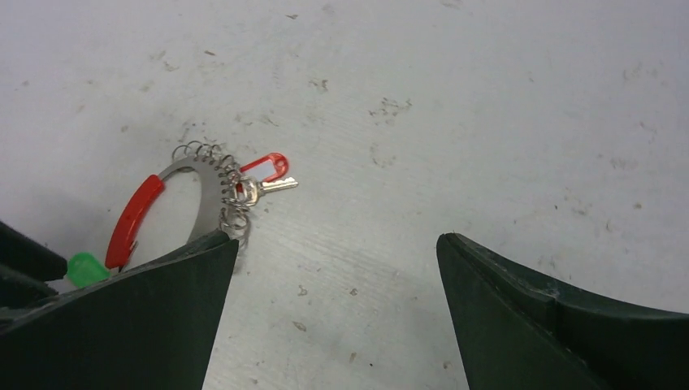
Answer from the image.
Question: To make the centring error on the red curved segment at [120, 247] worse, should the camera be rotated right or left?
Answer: Right

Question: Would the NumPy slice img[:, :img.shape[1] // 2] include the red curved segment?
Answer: Yes

